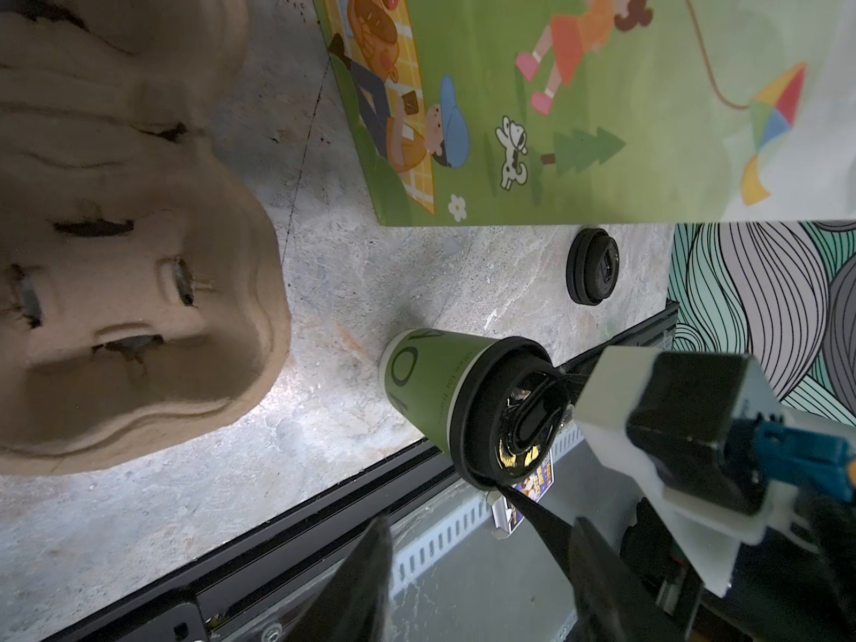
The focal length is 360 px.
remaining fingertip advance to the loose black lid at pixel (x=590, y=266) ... 13.7 inches
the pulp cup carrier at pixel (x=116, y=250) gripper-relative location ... 5.8 inches left, 1.9 inches up and 3.4 inches forward
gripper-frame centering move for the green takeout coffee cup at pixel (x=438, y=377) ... 0.9 inches left and 1.3 inches down
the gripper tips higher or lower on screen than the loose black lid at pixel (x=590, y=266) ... lower
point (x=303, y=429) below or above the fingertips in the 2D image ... above
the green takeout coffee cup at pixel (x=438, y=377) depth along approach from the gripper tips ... 4.7 inches
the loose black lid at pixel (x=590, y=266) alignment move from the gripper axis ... 5.2 inches right and 1.6 inches down
